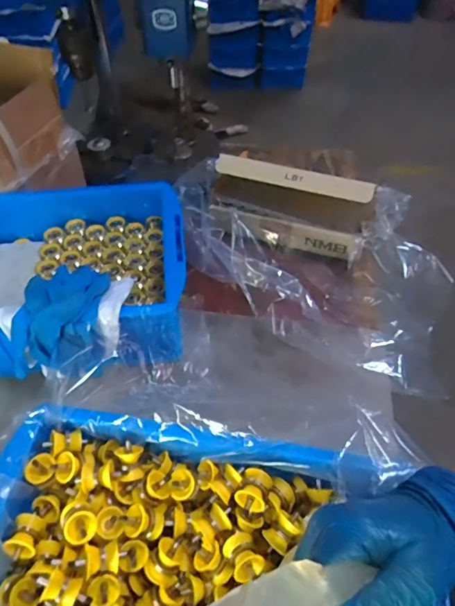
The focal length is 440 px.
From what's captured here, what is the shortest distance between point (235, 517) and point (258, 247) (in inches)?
14.84

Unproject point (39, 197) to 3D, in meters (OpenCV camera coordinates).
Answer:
(-0.267, -0.149, 0.620)

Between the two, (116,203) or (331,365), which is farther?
(116,203)

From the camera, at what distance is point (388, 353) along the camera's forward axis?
1.840 ft

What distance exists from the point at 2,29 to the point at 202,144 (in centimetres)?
139.2

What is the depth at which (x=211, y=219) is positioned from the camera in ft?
2.178

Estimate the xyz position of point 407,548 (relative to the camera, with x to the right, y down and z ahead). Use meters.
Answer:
(0.093, 0.127, 0.226)

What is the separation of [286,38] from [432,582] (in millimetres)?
2131

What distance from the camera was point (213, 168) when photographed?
656 mm

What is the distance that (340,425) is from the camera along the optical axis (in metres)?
0.511

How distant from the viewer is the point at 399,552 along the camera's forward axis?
0.223 m

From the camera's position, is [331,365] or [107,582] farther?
[331,365]

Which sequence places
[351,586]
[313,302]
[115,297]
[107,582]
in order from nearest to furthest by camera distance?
1. [351,586]
2. [107,582]
3. [115,297]
4. [313,302]

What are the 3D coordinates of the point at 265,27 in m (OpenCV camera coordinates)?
(0.167, -1.199, 1.897)

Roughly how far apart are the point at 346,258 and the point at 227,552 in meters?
0.433

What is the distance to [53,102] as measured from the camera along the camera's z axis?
0.627 meters

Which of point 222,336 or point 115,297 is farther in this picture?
point 222,336

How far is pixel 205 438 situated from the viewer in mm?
377

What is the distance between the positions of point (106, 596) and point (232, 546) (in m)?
0.103

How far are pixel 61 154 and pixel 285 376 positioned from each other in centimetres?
46.7

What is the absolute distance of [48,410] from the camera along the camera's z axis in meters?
0.389

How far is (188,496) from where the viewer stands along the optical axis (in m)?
0.375

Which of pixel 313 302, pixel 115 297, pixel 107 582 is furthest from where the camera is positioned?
pixel 313 302
